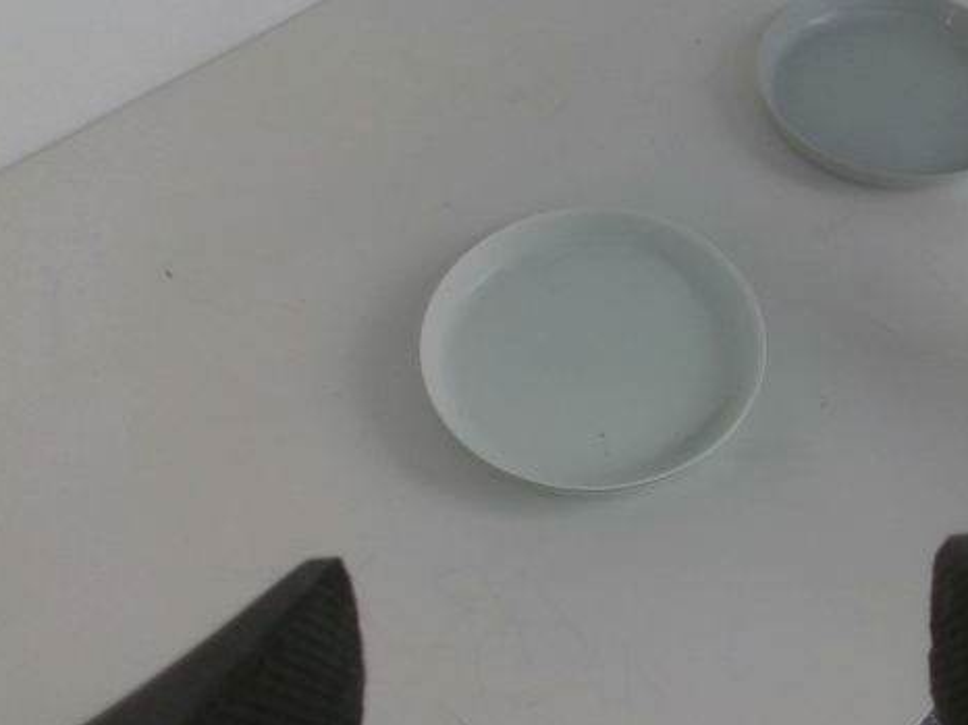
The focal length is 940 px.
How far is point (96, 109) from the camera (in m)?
0.619
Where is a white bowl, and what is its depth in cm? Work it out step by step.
Position in the image: (593, 345)
Opposite edges: (420, 351), (765, 351)
Apparent size = 765 - 420 = 345 px
Physical size: about 18.7 cm
Depth = focal length * physical size / apparent size = 940 * 18.7 / 345 = 51.0 cm
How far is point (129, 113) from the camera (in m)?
0.635
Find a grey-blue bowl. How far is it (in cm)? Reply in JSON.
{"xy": [898, 88], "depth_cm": 66.3}
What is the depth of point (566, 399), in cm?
51.4
